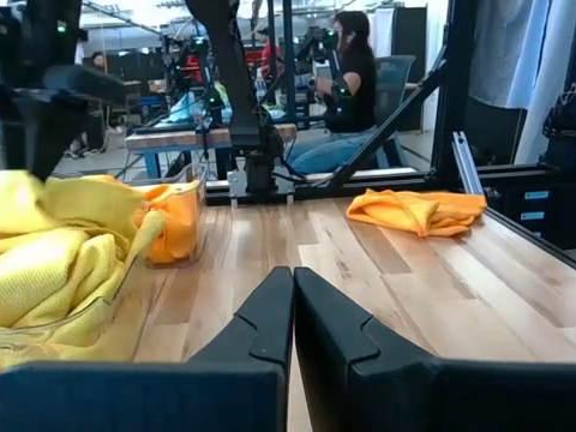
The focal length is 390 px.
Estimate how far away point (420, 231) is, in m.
0.543
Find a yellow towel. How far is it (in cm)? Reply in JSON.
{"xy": [31, 277], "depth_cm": 26.7}
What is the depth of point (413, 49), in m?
3.489
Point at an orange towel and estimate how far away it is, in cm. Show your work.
Location: (439, 214)
Edges: (347, 211), (479, 217)
Size in the image = √((479 − 347)² + (217 − 211)²) = 132 px
True size ≈ 19.3 cm
Distance from the camera = focal length × true size ÷ size in the image = 390 × 19.3 ÷ 132 = 57.0 cm
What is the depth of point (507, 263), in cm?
47.4
